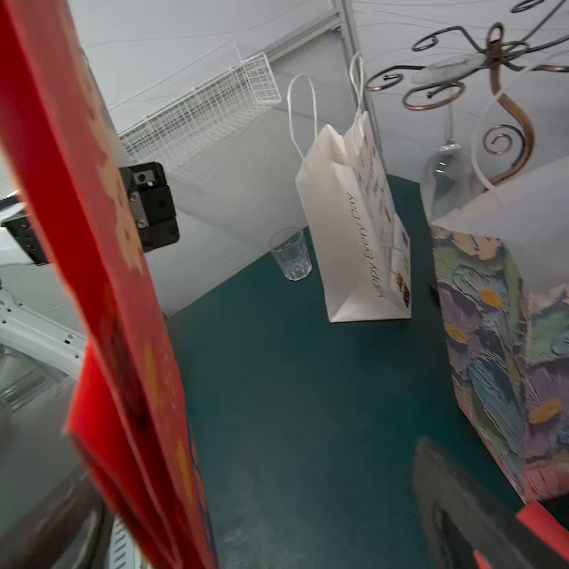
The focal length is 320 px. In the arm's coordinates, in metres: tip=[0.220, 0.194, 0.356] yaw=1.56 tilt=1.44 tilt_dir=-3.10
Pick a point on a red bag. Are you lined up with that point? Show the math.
Red bag: pixel (123, 431)
Going straight down, the gripper lands: below the picture
Offset right in the picture ~ -0.012 m
Offset up in the picture ~ -0.015 m (measured parallel to the ground, though from here the point appears above the landing spot)
Picture right, in the arm's axes = (cos(yaw), sin(yaw)) = (cos(1.56), sin(1.56)) = (0.011, 1.000)
Picture up, in the arm's axes = (-sin(yaw), cos(yaw)) = (-1.000, 0.011)
Move = offset right * picture right + offset up * picture up = -0.012 * (0.011, 1.000) + (-0.015) * (-1.000, 0.011) = (0.015, -0.012) m
New position = tip + move = (0.220, 0.194) + (0.015, -0.012) = (0.235, 0.182) m
Length of the move = sqrt(0.015**2 + (-0.012)**2) = 0.019 m
Lined up (within 0.02 m)? 0.019 < 0.02, so yes
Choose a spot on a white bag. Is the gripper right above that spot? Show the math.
White bag: pixel (360, 238)
Going straight down, the gripper lands: below the picture
Offset right in the picture ~ 0.087 m
Offset up in the picture ~ 0.388 m
Picture right, in the arm's axes = (cos(yaw), sin(yaw)) = (cos(1.56), sin(1.56)) = (0.011, 1.000)
Picture up, in the arm's axes = (-sin(yaw), cos(yaw)) = (-1.000, 0.011)
Move = offset right * picture right + offset up * picture up = 0.087 * (0.011, 1.000) + 0.388 * (-1.000, 0.011) = (-0.387, 0.091) m
New position = tip + move = (0.220, 0.194) + (-0.387, 0.091) = (-0.167, 0.285) m
Length of the move = sqrt((-0.387)**2 + 0.091**2) = 0.398 m
Lined up (within 0.02 m)? 0.398 >= 0.02, so no
